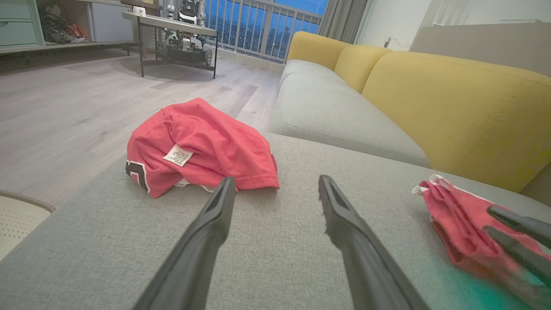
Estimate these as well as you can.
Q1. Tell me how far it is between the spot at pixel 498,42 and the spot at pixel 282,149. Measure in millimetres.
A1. The direct distance between the spot at pixel 498,42 and the spot at pixel 282,149 works out to 1170 millimeters.

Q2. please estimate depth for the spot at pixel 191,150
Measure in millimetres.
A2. The distance between the camera and the spot at pixel 191,150 comes out to 270 millimeters.

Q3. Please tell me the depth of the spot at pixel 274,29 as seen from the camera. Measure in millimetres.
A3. In this image, the depth of the spot at pixel 274,29 is roughly 3109 millimeters.

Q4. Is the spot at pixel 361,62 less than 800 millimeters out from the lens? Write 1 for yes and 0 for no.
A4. 0

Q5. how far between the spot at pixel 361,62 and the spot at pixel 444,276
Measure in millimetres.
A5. From the spot at pixel 361,62 to the spot at pixel 444,276 it is 1670 millimeters.

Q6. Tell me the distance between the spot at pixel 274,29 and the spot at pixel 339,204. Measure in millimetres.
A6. Measured point to point, the spot at pixel 274,29 and the spot at pixel 339,204 are 3518 millimeters apart.

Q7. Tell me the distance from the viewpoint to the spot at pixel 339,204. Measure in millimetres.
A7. The spot at pixel 339,204 appears at a camera distance of 83 millimeters.

